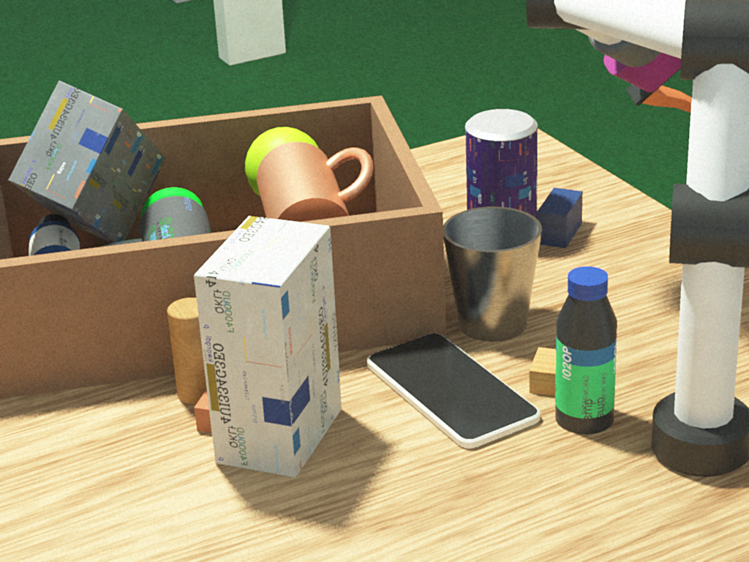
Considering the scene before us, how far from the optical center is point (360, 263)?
129.3 cm

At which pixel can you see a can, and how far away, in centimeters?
[502, 160], 142.0 centimeters

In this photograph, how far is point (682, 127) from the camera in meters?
3.216

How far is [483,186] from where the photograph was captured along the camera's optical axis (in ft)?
4.721

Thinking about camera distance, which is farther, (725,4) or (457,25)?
(457,25)

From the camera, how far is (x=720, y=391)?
1.132 meters

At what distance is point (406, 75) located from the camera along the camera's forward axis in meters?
3.536

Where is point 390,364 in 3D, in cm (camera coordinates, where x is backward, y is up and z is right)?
(-129.3, -6.9, 1.3)

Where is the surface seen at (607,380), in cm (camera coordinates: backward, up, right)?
(-118.9, -7.5, 17.6)

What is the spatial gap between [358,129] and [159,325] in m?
0.329

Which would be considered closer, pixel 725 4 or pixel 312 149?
pixel 725 4

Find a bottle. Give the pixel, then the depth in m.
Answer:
(586,354), 1.173 m

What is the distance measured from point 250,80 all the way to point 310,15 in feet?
1.434

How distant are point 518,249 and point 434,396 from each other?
140 millimetres

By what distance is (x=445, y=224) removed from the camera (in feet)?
4.348

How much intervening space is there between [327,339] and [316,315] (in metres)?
0.036

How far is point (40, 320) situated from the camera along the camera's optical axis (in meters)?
1.262

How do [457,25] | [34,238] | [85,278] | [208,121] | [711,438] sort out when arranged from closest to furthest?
[711,438] < [85,278] < [34,238] < [208,121] < [457,25]

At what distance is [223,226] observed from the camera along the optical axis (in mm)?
1528
